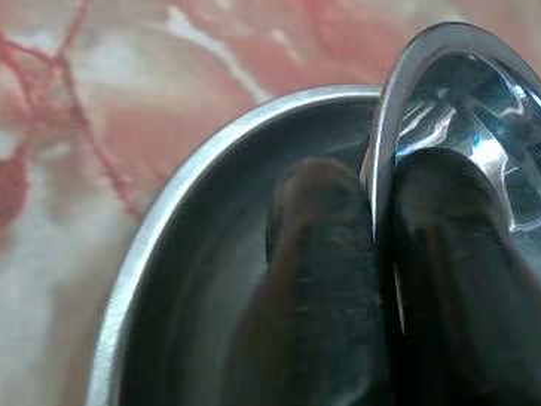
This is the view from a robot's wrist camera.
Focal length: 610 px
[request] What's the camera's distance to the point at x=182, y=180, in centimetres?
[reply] It's 18.1 centimetres away.
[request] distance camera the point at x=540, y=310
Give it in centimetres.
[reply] Depth: 6.4 centimetres.
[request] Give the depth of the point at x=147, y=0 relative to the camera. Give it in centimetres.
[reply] The point at x=147, y=0 sits about 21.3 centimetres away.
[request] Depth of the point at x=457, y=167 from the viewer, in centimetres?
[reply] Somewhere near 9.1 centimetres.
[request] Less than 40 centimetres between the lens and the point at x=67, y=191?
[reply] Yes
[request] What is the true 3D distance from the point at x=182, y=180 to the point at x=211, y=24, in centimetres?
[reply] roughly 7.1 centimetres
